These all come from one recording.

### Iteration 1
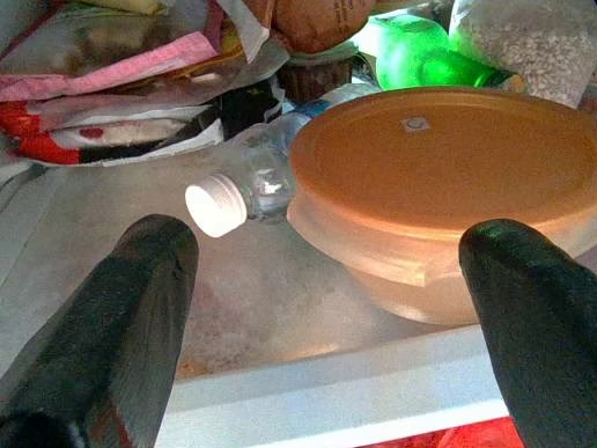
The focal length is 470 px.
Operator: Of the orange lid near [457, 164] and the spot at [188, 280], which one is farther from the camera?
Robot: orange lid near [457, 164]
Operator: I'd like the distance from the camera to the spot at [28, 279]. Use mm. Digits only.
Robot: 234
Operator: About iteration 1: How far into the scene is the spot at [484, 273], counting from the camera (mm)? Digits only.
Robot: 93

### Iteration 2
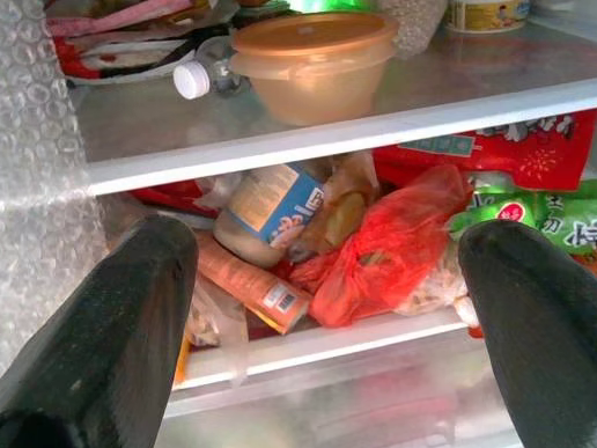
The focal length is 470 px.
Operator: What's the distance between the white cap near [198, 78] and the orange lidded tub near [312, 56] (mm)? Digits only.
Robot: 116
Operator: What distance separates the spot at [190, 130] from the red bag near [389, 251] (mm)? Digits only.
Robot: 213
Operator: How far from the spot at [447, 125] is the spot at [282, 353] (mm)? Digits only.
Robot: 276
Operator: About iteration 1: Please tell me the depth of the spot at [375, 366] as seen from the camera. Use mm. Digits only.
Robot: 161
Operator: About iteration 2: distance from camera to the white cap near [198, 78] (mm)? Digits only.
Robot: 381

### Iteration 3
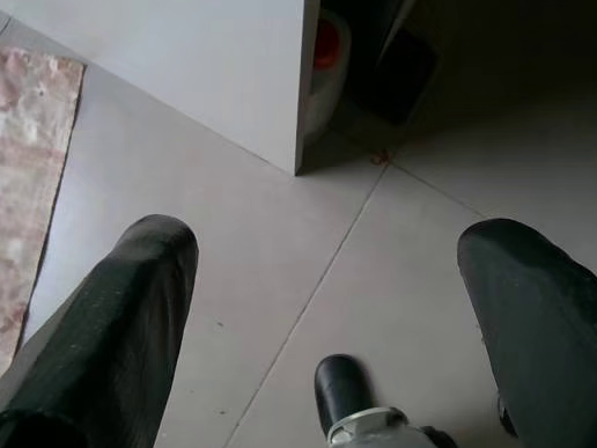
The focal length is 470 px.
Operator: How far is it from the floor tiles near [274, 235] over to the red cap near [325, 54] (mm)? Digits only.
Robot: 294

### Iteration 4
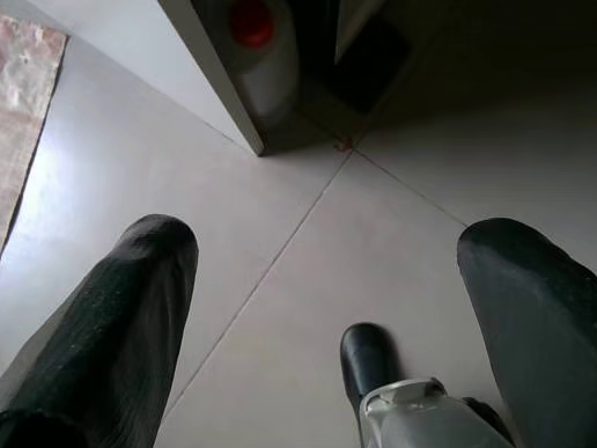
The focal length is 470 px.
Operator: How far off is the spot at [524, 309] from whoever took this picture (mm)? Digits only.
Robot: 76
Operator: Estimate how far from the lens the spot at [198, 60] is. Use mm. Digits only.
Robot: 393
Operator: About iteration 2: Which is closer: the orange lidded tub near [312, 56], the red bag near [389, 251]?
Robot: orange lidded tub
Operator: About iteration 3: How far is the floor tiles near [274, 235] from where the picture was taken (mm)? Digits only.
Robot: 667
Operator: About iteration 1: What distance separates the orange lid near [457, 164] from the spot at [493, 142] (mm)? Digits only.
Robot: 26
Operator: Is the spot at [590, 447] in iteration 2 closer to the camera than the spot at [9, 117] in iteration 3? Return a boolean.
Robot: True
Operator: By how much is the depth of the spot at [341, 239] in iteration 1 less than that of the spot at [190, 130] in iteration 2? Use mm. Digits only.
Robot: 181
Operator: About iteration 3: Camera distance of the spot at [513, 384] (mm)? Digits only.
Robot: 83
